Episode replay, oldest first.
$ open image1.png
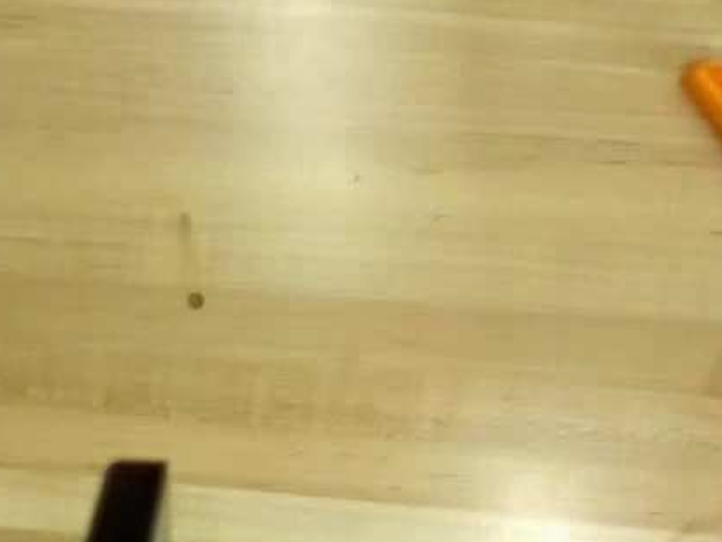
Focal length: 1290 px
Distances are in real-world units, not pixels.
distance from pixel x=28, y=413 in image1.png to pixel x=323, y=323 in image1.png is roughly 11.7 centimeters
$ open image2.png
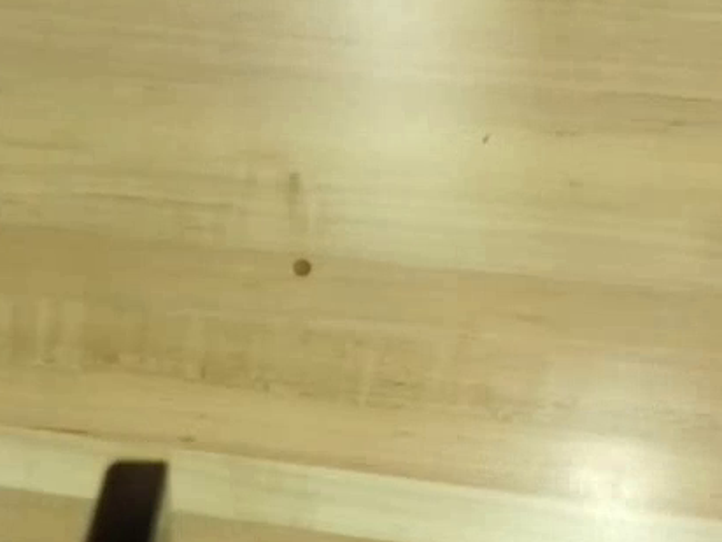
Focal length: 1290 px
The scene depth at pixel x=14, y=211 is 42.5 centimeters.
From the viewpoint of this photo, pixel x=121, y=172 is 41.5 centimeters away.
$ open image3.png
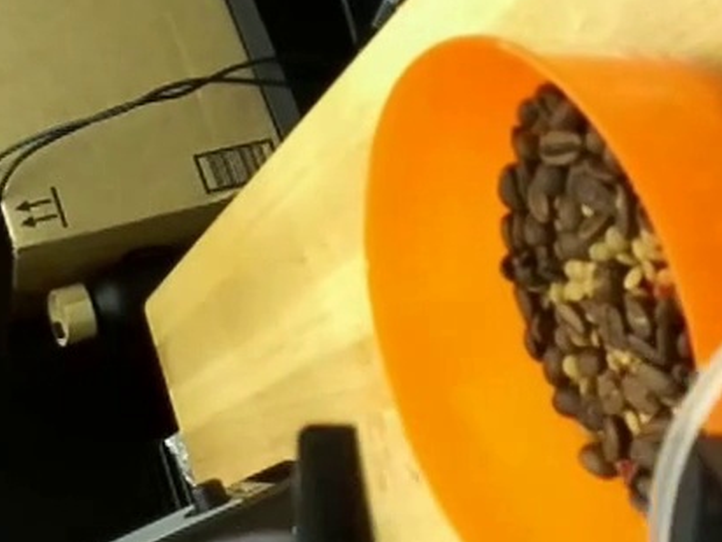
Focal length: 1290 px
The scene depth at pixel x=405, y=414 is 28.4 centimeters.
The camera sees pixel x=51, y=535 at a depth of 121.2 centimeters.
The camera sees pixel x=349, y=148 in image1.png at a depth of 42.6 centimeters.
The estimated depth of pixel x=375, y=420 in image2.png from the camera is 43.2 centimeters.
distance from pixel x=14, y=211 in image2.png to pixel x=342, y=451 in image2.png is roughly 13.7 centimeters
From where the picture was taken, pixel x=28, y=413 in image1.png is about 46.8 centimeters away.
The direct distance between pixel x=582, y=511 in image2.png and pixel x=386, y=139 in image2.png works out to 14.2 centimeters.
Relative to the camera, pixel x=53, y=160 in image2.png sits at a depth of 41.7 centimeters.
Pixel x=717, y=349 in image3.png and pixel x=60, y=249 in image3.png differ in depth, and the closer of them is pixel x=717, y=349 in image3.png.
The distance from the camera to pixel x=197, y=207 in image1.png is 43.7 centimeters.
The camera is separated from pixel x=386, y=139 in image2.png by 39.8 centimeters.
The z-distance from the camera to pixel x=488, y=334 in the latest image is 29.3 centimeters.
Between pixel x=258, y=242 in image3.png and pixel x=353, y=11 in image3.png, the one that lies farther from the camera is pixel x=353, y=11 in image3.png.
